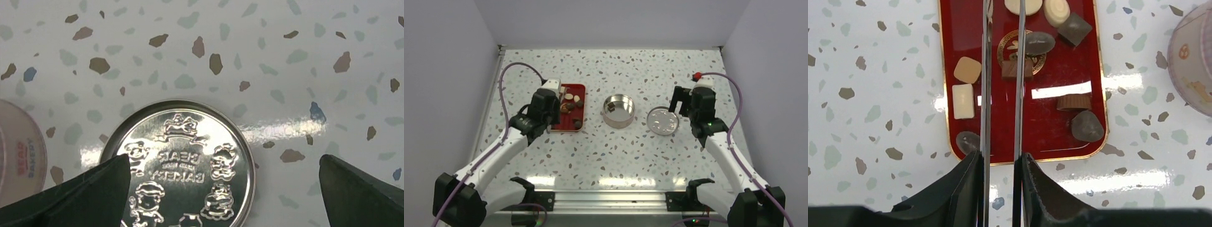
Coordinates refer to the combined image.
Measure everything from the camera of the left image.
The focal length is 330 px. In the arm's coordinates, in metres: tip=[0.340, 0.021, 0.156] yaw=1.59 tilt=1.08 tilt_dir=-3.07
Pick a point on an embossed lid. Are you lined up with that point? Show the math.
Embossed lid: pixel (183, 182)
Going straight down, the gripper lands at: (240, 177)
Gap right in the image ~ -0.049 m
Gap up in the image ~ -0.004 m
Image right, in the arm's axes = (cos(yaw), sin(yaw)) = (cos(1.59), sin(1.59)) = (-0.019, 1.000)
Image up, in the arm's axes = (-sin(yaw), cos(yaw)) = (-1.000, -0.019)
Move = gap right * image right + gap up * image up = -0.049 * (-0.019, 1.000) + (-0.004) * (-1.000, -0.019) = (0.005, -0.049) m
New position = tip + move = (0.340, 0.021) + (0.005, -0.049) = (0.345, -0.028) m
Length of the move = sqrt(0.005**2 + (-0.049)**2) = 0.049 m
Lined up (within 0.02 m)? 0.049 >= 0.02, so no
